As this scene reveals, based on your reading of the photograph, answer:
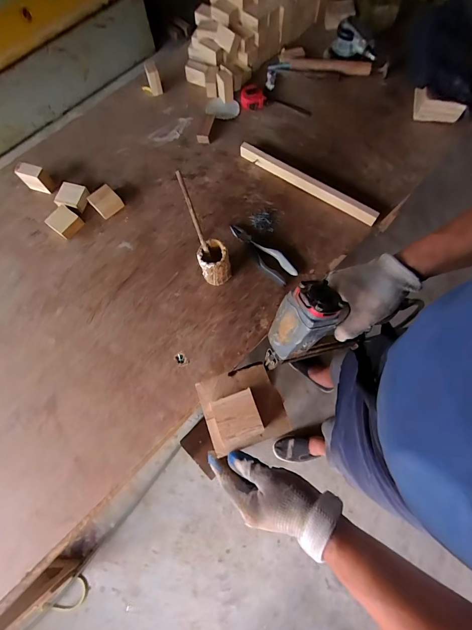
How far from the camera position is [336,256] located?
0.665 metres

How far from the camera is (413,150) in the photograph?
714 mm

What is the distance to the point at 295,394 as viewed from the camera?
1249 millimetres

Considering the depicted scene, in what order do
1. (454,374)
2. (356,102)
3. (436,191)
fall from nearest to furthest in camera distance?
(454,374) < (356,102) < (436,191)

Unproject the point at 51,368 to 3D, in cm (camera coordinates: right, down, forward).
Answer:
(-38.8, 11.2, 61.6)

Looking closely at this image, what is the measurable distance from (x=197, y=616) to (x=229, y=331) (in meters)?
1.135

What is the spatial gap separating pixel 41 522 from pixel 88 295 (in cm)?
44.7

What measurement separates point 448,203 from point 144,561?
6.398 ft

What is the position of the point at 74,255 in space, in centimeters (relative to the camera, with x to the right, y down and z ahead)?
(-38.2, -14.0, 69.2)

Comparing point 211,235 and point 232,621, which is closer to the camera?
point 211,235

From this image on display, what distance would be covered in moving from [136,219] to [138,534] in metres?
1.176

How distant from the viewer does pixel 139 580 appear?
1.089 meters

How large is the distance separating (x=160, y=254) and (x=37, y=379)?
37.4cm

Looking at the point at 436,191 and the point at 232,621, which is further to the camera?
the point at 436,191

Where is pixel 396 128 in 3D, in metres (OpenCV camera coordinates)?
(0.387, -0.448, 0.704)

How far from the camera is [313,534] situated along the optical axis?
32.7cm

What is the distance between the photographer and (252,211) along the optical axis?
721 millimetres

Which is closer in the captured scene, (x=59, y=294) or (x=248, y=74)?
(x=59, y=294)

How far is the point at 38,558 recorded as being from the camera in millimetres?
519

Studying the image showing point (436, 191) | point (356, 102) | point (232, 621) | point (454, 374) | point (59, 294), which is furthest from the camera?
point (436, 191)

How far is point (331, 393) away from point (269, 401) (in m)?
0.905

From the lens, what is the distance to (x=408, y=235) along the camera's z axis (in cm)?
136.3

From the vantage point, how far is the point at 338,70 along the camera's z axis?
0.738m
